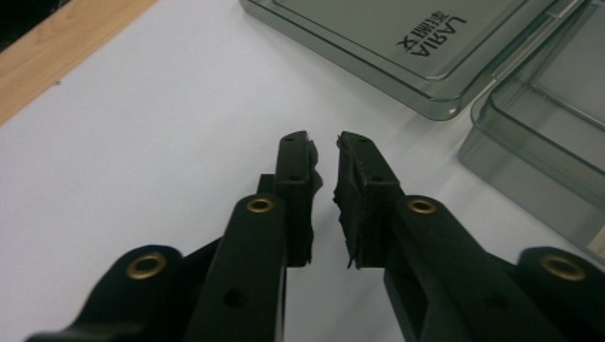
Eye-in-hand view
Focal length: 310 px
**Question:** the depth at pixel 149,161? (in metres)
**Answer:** Pixel 149,161 is at a depth of 0.15 metres.

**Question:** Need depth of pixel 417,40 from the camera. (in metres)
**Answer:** The distance between the lens and pixel 417,40 is 0.13 metres.

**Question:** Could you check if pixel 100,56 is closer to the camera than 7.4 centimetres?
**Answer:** no

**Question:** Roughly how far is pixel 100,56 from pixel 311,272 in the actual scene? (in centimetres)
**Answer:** Straight-line distance, pixel 100,56 to pixel 311,272: 18 centimetres.

